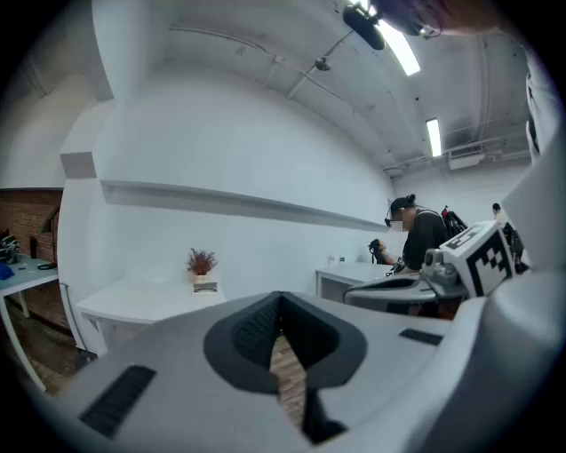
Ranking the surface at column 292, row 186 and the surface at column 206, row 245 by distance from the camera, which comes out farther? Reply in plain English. The surface at column 292, row 186 is more distant.
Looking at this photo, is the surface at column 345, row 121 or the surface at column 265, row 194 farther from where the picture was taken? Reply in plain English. The surface at column 345, row 121 is further.
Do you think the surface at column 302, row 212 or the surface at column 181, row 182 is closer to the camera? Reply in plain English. The nearer one is the surface at column 181, row 182.
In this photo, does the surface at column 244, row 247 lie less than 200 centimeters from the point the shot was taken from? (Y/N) Y.
